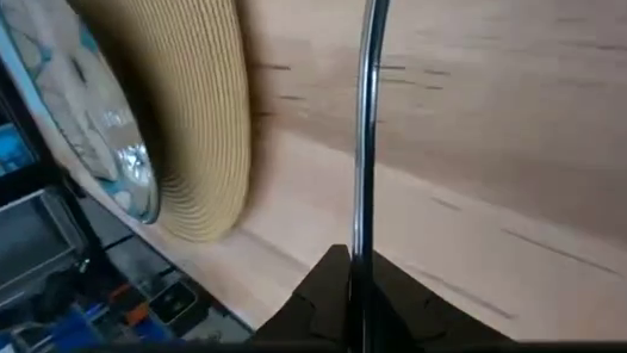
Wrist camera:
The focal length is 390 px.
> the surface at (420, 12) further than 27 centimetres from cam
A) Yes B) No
B
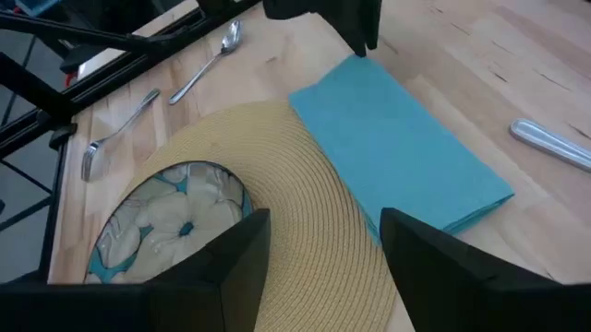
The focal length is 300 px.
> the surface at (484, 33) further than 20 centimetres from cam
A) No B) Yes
B
